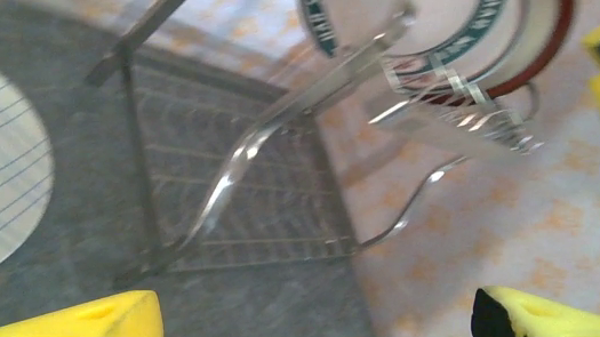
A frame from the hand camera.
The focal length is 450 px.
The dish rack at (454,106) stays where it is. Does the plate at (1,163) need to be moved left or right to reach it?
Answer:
right
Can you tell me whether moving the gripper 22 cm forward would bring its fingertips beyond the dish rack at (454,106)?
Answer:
no
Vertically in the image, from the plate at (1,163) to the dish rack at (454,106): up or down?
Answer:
up
